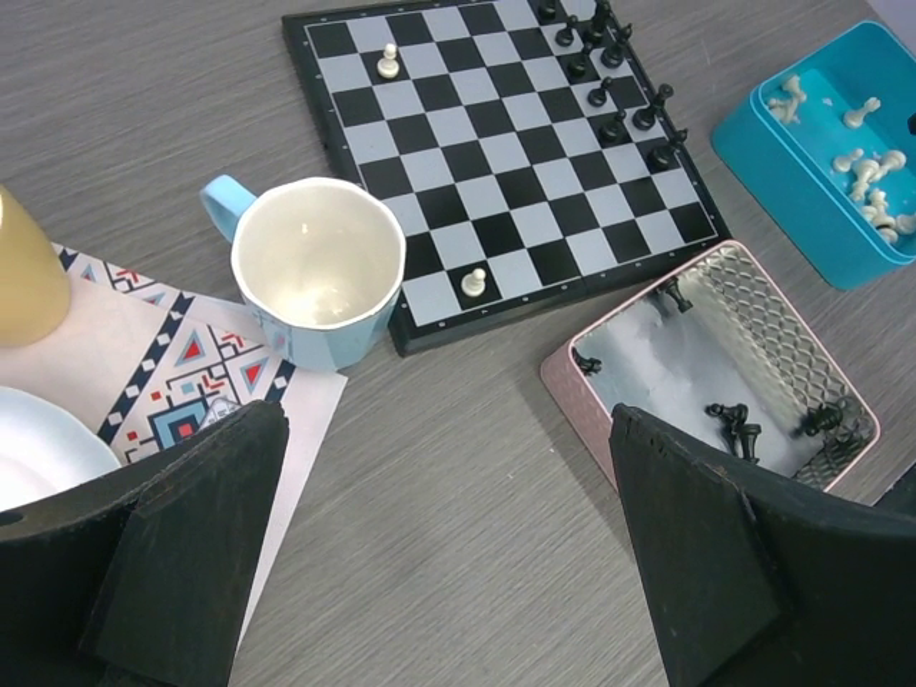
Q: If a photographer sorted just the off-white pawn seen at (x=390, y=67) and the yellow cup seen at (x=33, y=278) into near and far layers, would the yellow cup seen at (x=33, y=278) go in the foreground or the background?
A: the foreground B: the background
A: A
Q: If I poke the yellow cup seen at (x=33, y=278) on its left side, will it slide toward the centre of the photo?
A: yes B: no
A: A
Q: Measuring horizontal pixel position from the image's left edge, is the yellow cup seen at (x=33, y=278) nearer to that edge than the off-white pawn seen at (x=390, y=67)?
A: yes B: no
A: A
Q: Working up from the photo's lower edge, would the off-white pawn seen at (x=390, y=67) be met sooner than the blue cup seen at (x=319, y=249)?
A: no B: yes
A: A
